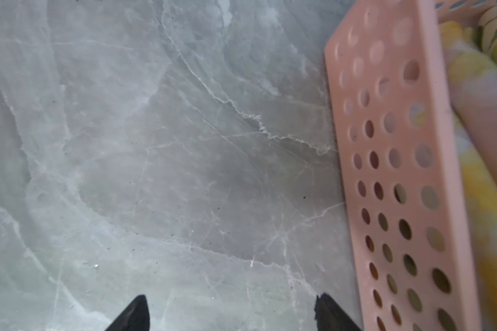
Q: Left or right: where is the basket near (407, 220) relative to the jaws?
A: right
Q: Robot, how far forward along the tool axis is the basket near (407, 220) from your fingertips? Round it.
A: 0.02m
